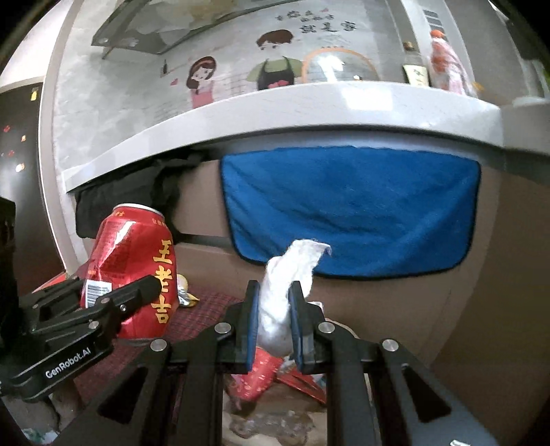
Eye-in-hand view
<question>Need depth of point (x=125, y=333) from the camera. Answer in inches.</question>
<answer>4.3 in</answer>
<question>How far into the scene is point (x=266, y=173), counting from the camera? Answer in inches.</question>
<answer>10.6 in</answer>
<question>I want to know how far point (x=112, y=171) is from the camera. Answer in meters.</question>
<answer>0.398 m</answer>
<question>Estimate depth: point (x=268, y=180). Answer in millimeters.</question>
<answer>271 mm</answer>
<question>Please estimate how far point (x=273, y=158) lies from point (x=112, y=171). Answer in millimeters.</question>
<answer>428 mm</answer>
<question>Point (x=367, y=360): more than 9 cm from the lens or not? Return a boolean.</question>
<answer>false</answer>
